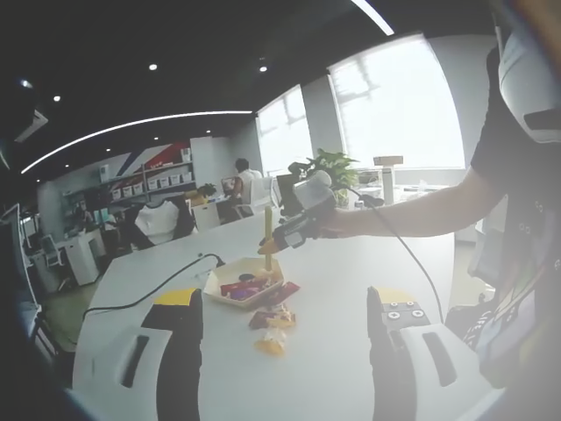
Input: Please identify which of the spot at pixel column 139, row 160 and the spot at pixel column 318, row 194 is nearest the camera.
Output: spot at pixel column 318, row 194
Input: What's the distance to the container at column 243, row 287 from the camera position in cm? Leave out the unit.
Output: 39.8
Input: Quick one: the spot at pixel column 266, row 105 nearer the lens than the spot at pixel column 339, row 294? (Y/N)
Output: N.
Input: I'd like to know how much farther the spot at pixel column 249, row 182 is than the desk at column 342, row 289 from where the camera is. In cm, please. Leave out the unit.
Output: 230.1
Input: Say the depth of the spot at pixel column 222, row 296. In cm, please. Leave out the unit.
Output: 38.5
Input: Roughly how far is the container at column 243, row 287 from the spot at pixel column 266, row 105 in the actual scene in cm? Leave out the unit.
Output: 398.6
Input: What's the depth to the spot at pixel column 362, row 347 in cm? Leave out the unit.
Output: 20.0
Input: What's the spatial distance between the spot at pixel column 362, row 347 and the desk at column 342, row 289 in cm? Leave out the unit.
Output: 16.4
